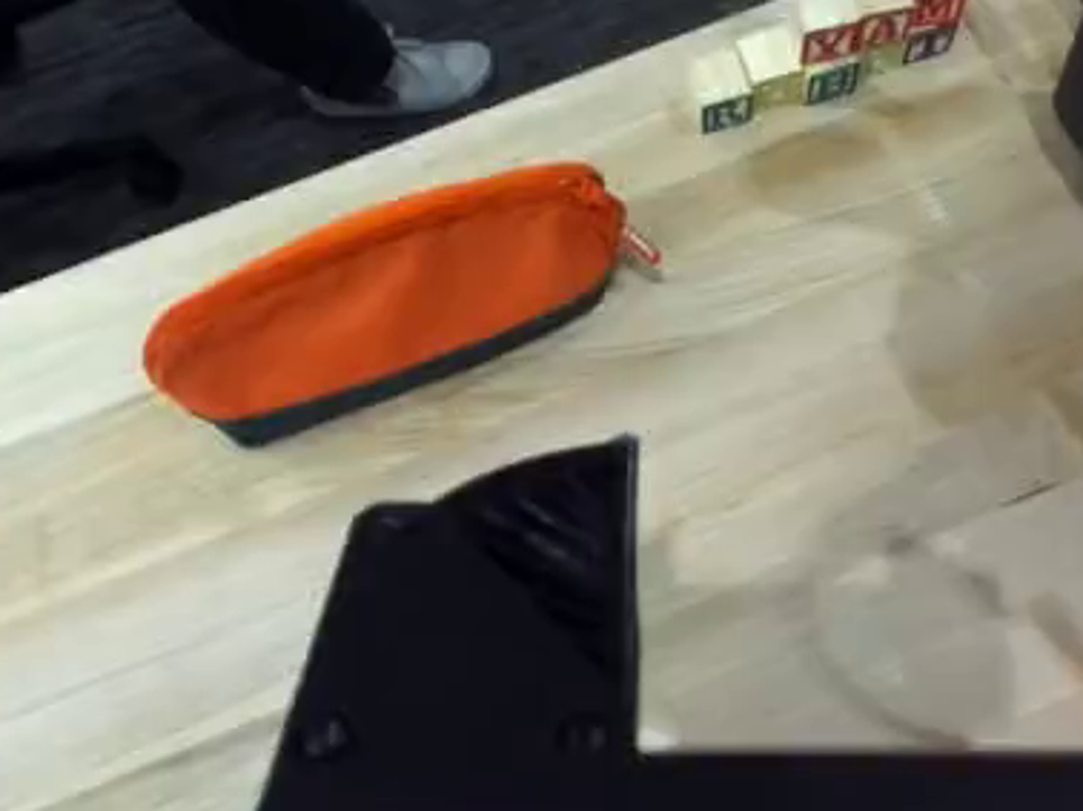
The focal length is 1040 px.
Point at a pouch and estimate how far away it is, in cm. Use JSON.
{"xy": [451, 273], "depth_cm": 49.2}
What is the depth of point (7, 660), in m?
0.511
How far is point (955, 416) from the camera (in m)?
0.526
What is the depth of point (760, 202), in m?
0.570
